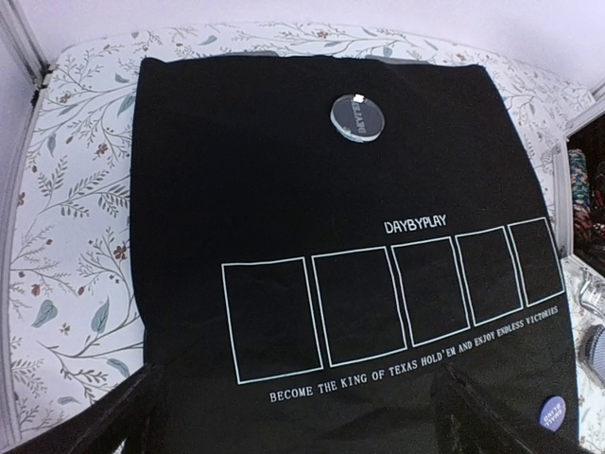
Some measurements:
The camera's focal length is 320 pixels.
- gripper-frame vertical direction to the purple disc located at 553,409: down
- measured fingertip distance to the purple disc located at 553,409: 37.3 centimeters
